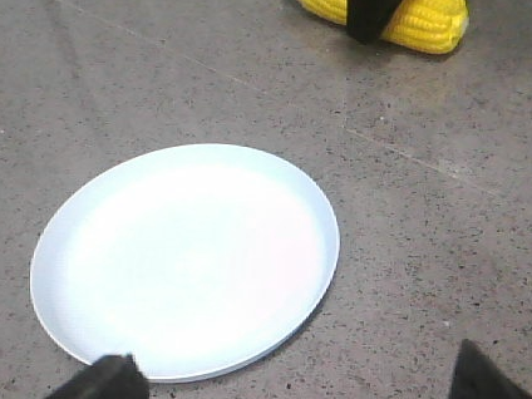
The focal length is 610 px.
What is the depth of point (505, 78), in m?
0.49
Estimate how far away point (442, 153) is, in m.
0.44
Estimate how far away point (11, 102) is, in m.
0.52
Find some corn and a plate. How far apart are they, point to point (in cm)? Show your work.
Corn: pixel (430, 19), depth ≈ 48.4 cm
Plate: pixel (188, 257), depth ≈ 38.6 cm
Difference across the image ≈ 25.4 cm
Depth difference = 48.4 - 38.6 = 9.8 cm
Distance = sqrt(difference across the image^2 + depth difference^2) = sqrt(25.4^2 + 9.8^2) = 27.2 cm
